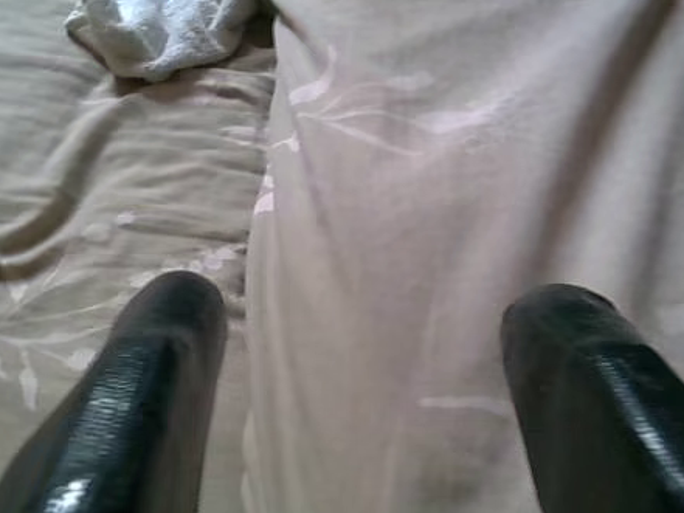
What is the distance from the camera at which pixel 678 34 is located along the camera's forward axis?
0.395 meters

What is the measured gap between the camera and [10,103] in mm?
448

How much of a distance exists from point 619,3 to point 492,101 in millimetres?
143

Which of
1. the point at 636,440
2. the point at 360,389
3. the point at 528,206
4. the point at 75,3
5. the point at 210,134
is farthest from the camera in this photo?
the point at 75,3

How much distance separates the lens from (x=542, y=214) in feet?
0.949

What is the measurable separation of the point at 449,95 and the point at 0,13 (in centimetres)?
38.8

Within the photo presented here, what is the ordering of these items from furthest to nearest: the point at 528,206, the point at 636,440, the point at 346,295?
1. the point at 528,206
2. the point at 346,295
3. the point at 636,440

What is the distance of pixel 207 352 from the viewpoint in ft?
0.275

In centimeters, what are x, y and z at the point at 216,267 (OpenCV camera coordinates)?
(-7.9, 0.7, 38.9)

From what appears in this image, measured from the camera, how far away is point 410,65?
1.202 ft

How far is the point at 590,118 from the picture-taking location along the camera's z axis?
33.8 centimetres

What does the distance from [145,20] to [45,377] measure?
29.9 centimetres

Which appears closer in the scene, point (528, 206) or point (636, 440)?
point (636, 440)

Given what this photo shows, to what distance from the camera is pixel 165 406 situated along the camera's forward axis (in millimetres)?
65

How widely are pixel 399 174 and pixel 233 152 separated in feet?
0.614

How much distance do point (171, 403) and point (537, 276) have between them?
22.4cm

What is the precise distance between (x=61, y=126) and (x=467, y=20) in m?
0.289

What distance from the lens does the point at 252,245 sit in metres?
0.373

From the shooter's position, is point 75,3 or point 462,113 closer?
point 462,113

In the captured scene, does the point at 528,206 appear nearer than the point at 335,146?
Yes

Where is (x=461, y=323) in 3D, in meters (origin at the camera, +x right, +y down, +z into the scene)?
(0.047, 0.027, 0.247)

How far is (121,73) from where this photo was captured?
0.479 meters

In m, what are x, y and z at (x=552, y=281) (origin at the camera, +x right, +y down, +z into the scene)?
(0.089, 0.011, 0.265)
